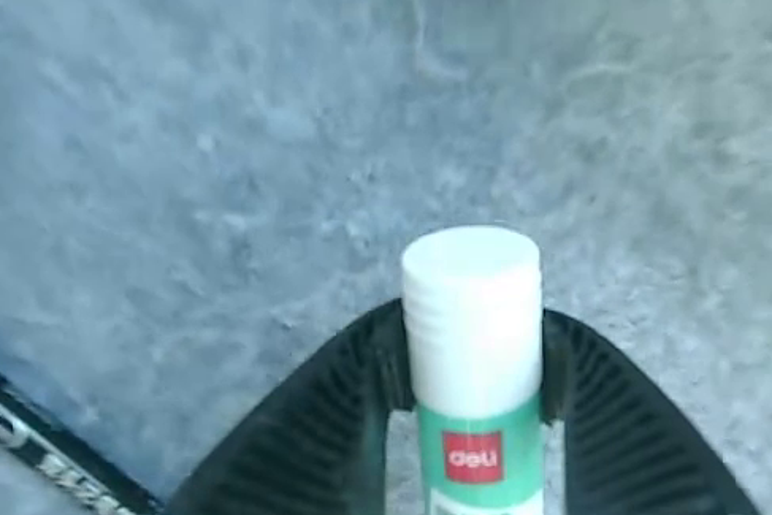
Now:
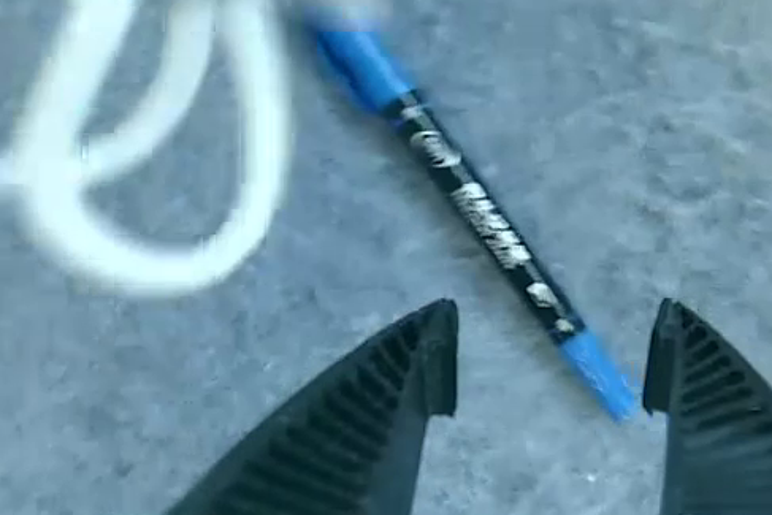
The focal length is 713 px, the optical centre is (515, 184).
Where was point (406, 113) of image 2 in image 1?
out of view
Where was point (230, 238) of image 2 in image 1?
out of view
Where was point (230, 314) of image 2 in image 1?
out of view
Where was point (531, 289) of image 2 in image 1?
out of view
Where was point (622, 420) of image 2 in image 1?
out of view
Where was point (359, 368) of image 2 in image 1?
on the gripper
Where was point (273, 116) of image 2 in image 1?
out of view
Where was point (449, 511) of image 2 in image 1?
out of view
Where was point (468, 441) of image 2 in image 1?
out of view
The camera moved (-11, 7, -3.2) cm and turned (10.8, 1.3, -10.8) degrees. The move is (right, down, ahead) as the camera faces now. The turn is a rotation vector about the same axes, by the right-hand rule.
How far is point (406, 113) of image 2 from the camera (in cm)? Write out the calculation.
Match in image 1: out of view, so can't triangulate
Depth ≈ 18.4 cm
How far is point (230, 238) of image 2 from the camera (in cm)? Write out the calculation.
Match in image 1: out of view, so can't triangulate
Depth ≈ 18.6 cm
